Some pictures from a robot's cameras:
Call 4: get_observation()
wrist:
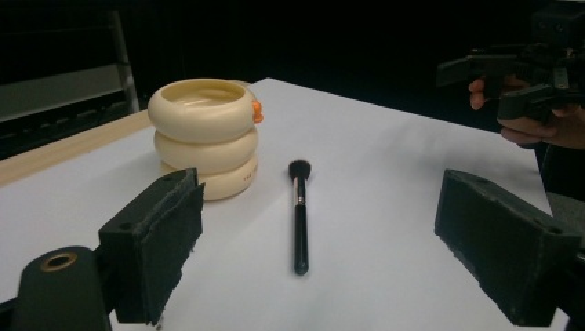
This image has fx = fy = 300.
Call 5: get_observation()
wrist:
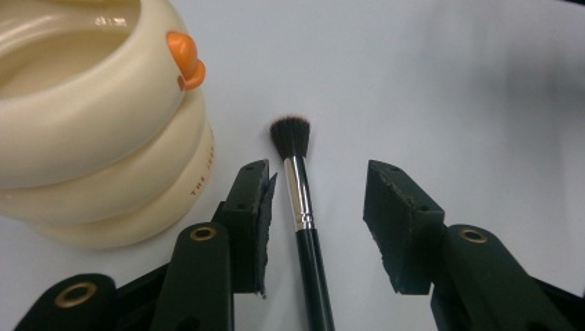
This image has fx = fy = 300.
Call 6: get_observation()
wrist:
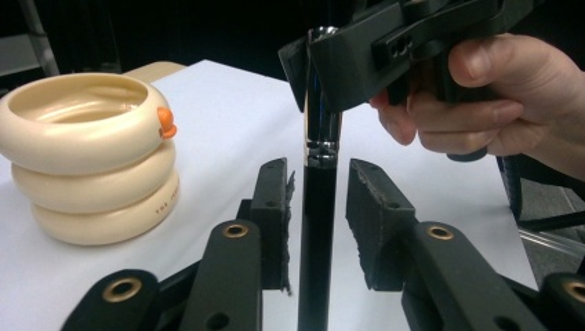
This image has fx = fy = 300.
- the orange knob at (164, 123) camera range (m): 0.205
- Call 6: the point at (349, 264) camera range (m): 0.239
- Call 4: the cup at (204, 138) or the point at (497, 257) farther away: cup at (204, 138)
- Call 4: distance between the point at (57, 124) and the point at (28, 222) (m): 1.755
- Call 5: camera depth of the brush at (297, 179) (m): 0.178
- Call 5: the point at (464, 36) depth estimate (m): 0.287
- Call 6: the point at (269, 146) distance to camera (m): 0.356
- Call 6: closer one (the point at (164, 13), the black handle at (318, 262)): black handle at (318, 262)
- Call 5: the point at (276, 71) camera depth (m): 0.239
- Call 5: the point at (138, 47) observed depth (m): 0.098
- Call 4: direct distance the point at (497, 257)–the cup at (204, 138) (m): 0.229
